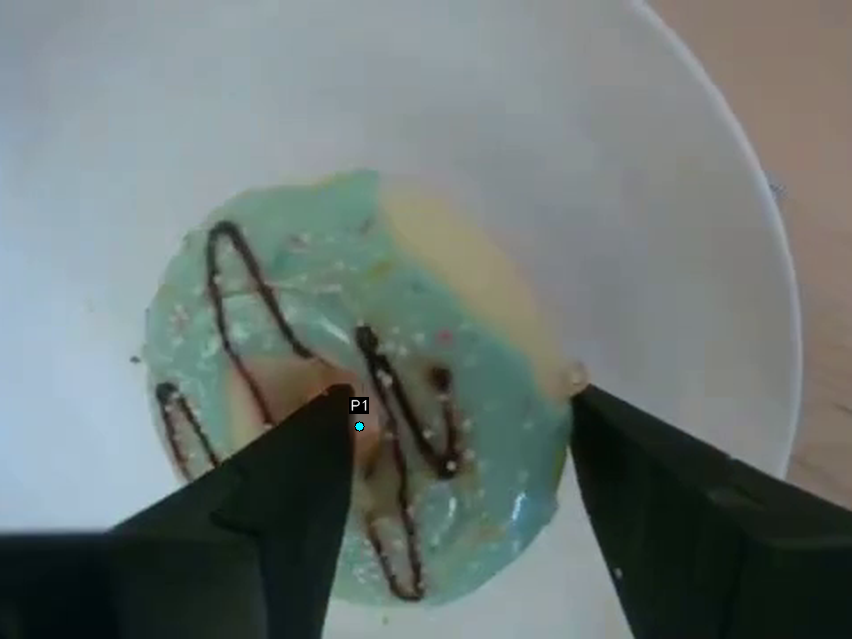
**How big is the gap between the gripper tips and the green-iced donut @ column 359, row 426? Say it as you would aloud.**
twenty-three millimetres

